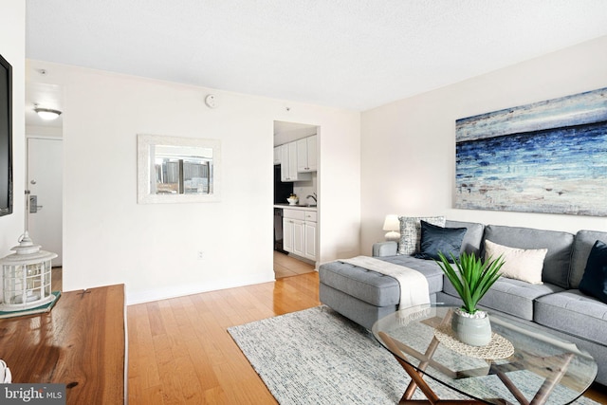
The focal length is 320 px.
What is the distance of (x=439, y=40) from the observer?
260cm

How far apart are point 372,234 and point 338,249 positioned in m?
0.56

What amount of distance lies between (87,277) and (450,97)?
4371 mm

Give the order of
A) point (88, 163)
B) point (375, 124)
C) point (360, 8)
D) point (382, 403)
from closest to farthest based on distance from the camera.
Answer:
point (382, 403)
point (360, 8)
point (88, 163)
point (375, 124)

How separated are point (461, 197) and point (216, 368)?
9.73ft

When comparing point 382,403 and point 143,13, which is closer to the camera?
point 382,403

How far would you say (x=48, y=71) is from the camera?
2.99 metres

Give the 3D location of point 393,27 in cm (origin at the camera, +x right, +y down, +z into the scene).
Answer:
(68, -133, 240)

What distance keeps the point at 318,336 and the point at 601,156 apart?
268cm

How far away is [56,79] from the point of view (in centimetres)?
302

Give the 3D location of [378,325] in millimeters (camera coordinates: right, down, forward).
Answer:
(439, 718, 1848)

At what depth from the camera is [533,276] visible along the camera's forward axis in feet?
8.22

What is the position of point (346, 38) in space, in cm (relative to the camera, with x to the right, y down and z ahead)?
(35, -133, 257)

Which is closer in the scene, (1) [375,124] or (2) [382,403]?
(2) [382,403]

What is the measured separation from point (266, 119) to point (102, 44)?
6.34ft

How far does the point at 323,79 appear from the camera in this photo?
350cm

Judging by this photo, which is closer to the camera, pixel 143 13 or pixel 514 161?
pixel 143 13

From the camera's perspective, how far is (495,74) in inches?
127

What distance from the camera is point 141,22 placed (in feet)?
7.63

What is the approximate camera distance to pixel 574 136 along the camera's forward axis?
266 cm

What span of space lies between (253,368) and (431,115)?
3.37 metres

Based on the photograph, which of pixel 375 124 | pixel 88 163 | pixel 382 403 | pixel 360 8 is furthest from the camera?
pixel 375 124

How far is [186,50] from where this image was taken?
2.79 metres
